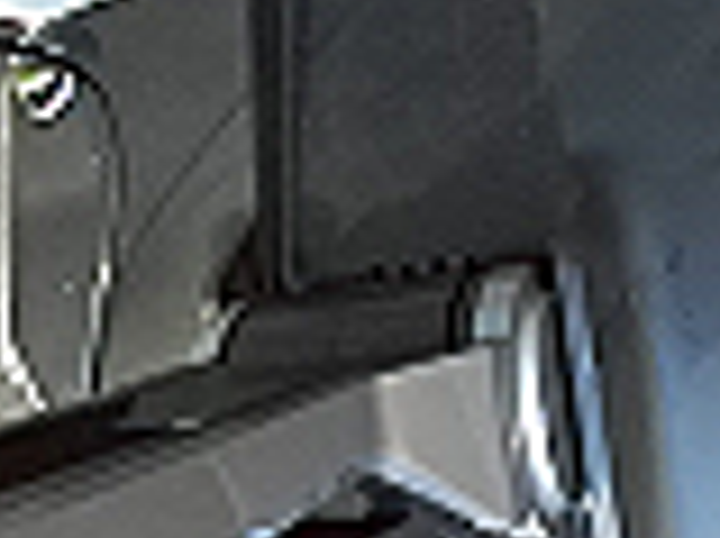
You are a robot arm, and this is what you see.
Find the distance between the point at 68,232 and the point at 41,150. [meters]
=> Roughly 0.070 m.
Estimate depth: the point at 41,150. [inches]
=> Roughly 23.1 in.
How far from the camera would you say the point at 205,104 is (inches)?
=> The depth is 20.6 in.
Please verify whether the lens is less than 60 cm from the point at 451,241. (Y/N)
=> Y
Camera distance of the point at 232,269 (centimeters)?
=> The depth is 49.8 cm.
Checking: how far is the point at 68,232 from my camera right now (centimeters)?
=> Looks like 56.9 cm.
